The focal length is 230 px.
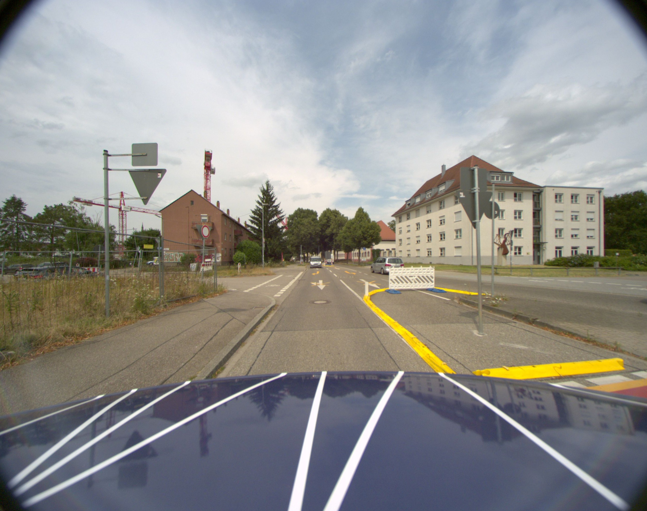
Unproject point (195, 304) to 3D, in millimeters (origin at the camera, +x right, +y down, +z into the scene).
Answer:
(-4283, 1525, 7536)

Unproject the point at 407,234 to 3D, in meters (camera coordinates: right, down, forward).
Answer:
(18.41, -5.27, 50.28)

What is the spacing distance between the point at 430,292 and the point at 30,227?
10355 cm

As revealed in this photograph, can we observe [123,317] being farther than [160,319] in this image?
No

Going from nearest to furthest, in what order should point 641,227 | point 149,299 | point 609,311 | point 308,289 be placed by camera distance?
point 149,299 < point 609,311 < point 308,289 < point 641,227

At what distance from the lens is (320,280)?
16.7 meters

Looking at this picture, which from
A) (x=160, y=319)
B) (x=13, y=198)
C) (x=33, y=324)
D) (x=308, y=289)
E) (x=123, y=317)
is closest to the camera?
(x=33, y=324)

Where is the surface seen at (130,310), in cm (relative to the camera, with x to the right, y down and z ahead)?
(-462, 125, 540)

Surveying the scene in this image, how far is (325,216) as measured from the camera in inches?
2835

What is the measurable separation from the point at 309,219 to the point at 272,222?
16.1m

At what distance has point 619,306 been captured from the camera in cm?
738

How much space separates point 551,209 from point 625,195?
143 feet

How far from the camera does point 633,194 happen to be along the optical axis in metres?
54.4

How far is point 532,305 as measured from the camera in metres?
7.34

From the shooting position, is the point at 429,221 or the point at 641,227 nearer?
the point at 429,221

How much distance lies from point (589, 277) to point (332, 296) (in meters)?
21.4

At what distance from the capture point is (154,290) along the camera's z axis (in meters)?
6.43

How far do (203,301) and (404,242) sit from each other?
49285 millimetres

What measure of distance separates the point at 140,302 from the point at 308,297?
5798 mm

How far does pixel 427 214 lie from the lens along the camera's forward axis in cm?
4303

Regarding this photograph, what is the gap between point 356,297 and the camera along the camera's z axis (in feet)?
31.4

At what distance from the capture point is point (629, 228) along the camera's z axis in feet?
175

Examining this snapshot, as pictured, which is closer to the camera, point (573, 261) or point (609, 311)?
point (609, 311)
